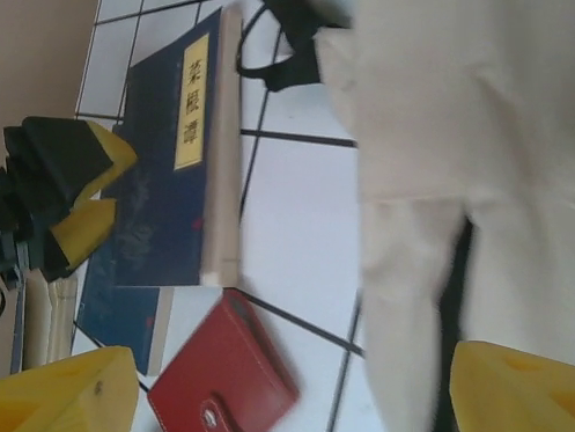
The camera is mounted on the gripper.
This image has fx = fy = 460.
* **larger camera distance point (308, 182) or point (567, 305):** point (308, 182)
* **viewer distance to point (231, 422) (centimetres):** 26
* **point (79, 224) depth beyond point (286, 51) (centimetres):** 7
* **depth of point (304, 75) (centimetres):** 25
